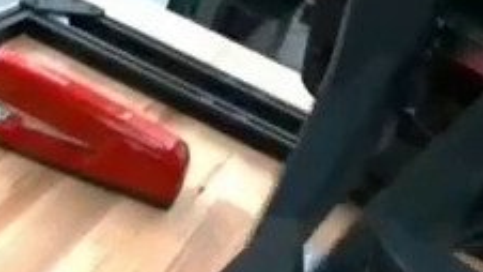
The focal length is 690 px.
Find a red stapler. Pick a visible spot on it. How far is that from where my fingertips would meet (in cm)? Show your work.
Where the fingertips would meet: pixel (346, 253), depth ~ 11.0 cm
Red stapler: pixel (75, 127), depth ~ 50.2 cm
Ahead = object depth - fingertip depth = 50.2 - 11.0 = 39.2 cm
Right of the fingertips ~ -15.9 cm
Down from the fingertips ~ -2.2 cm
Total distance = sqrt(ahead**2 + right**2 + down**2) = sqrt(39.2**2 + (-15.9)**2 + (-2.2)**2) = 42.4 cm
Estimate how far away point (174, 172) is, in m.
0.511
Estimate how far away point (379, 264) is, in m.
0.094
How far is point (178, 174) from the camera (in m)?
0.514
